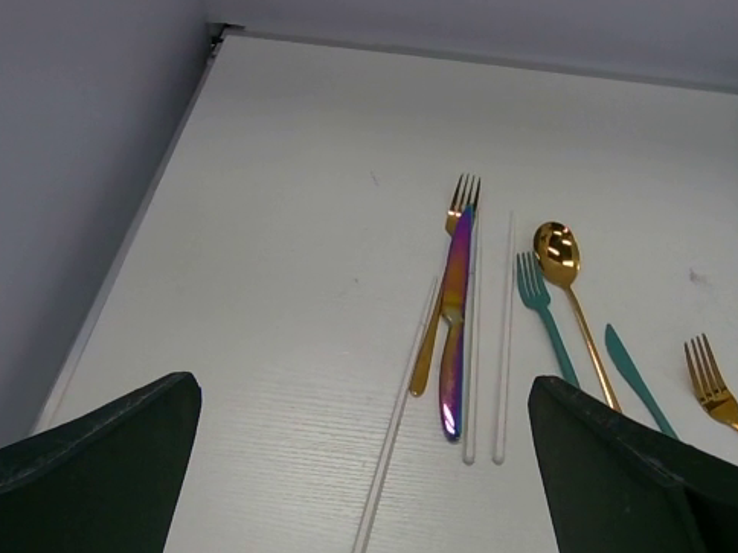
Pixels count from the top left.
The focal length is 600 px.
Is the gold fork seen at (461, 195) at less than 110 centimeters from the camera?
Yes.

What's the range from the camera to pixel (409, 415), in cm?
41.9 centimeters.

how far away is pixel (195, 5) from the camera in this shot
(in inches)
25.9 inches.

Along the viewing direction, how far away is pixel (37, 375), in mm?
445 millimeters.

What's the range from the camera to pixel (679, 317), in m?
0.467 meters.

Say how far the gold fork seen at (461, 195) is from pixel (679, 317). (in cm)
20.8 centimeters.

